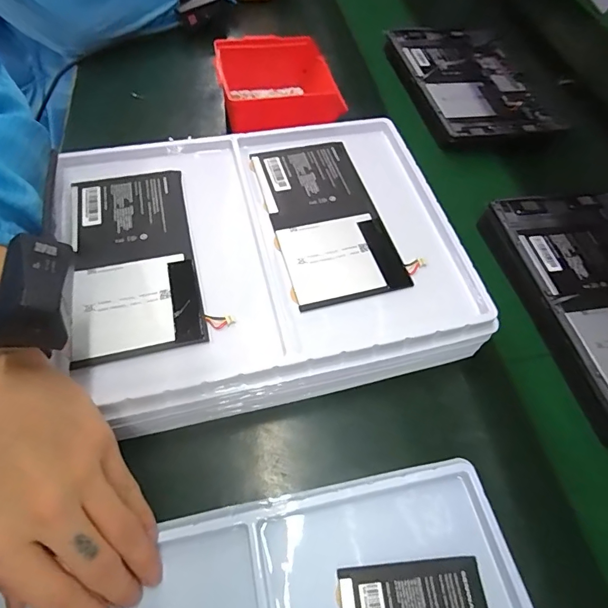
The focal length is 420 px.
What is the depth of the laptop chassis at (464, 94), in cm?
58.0
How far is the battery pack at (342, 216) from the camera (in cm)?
35.9
